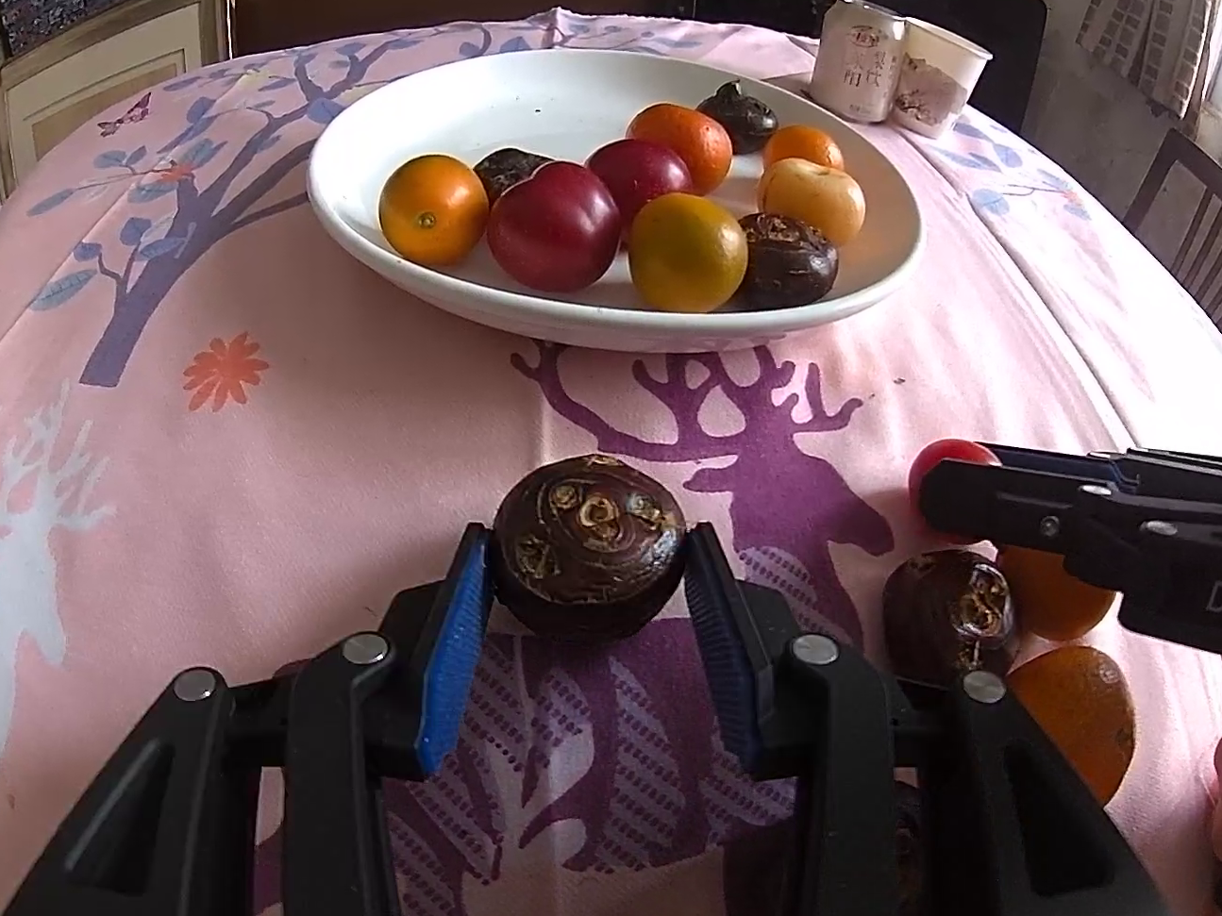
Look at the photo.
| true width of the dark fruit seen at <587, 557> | 0.038 m. |
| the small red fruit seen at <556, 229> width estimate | 0.039 m. |
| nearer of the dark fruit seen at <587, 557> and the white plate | The dark fruit. |
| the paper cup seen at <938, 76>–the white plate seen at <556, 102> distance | 0.284 m. |
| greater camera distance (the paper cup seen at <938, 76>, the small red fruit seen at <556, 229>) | The paper cup. |
